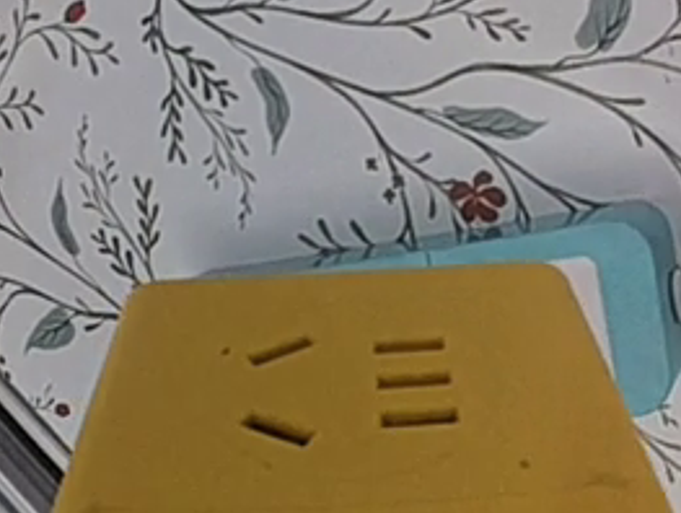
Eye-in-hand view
The point at <19, 22>: more than 600 millimetres from the lens or not? Reply YES or NO.

NO.

Along the viewing direction, how far away is the point at <358, 203>?

Approx. 263 millimetres.

Distance of the point at <208, 81> from the lens?

Approx. 281 millimetres.

is the point at <589, 63> behind the point at <141, 79> depth-wise
Reply YES or NO.

NO.

Checking: how far is the point at <128, 200> from the point at <358, 203>?

Approx. 91 millimetres.

How much distance separates the camera from the point at <128, 200>?

Approx. 306 millimetres.

